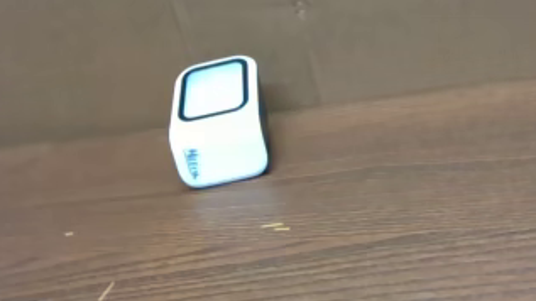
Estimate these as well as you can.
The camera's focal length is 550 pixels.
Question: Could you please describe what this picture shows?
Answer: A small white device with rounded corners and a dark-framed glossy panel sits on a brown wood-grain surface, with a few tiny pale scraps scattered nearby.

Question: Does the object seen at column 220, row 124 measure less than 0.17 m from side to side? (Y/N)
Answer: Y

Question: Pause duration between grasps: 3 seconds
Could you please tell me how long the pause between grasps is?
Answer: 3 seconds

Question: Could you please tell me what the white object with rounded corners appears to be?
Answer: It appears to be a small device of some kind, though I can't tell exactly which.

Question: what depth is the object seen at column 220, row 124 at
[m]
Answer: 0.526

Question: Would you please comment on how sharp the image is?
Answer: The image is rather soft and blurry, so fine details are hard to make out.

